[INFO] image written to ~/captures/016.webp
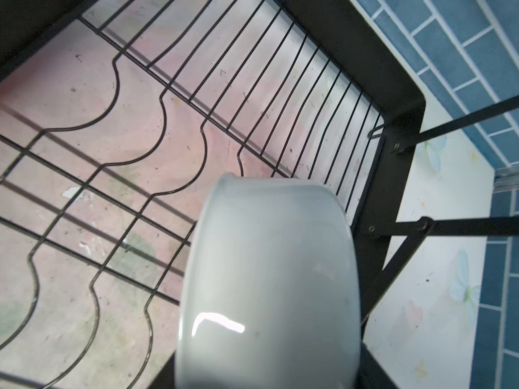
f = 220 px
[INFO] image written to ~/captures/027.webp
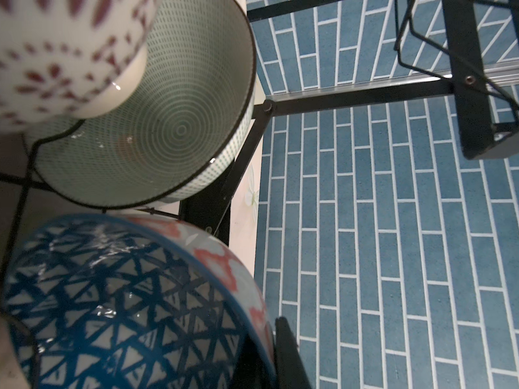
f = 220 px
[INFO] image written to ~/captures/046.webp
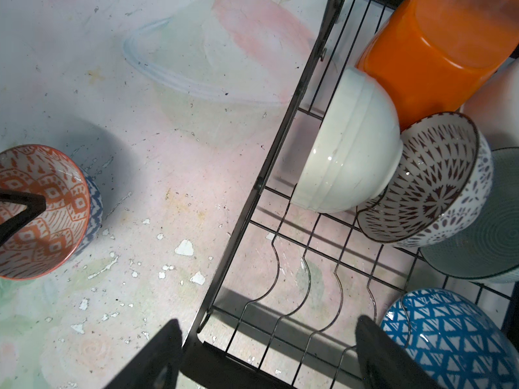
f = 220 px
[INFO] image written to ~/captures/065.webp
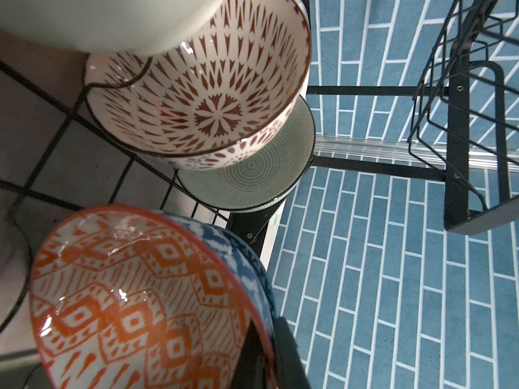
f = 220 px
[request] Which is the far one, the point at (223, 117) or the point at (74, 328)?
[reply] point at (223, 117)
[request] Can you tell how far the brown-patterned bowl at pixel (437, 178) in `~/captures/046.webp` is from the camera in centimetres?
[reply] 20.1
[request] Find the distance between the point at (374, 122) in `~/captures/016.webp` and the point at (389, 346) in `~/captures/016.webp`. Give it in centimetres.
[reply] 26.7
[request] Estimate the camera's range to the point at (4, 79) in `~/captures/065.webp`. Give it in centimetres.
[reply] 10.0
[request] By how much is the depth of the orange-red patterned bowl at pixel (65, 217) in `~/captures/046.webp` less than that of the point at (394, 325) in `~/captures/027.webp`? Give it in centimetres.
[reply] 17.6
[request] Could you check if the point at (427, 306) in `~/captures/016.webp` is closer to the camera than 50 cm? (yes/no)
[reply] Yes
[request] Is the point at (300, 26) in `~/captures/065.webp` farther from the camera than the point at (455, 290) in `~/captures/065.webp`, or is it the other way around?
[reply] point at (455, 290) in `~/captures/065.webp`
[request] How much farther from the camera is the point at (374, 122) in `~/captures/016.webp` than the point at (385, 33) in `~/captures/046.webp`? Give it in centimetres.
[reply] 10.1
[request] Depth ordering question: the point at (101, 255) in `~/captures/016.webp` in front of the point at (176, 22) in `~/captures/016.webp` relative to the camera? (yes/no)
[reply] Yes
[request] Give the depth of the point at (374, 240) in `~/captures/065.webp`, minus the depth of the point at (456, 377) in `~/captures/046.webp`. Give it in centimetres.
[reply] 36.7
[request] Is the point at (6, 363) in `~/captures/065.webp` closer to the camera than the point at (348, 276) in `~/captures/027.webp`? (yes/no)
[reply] Yes
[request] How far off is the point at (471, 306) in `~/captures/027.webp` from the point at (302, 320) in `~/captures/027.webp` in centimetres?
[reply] 31.0
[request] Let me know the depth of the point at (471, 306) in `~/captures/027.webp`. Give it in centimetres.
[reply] 38.3
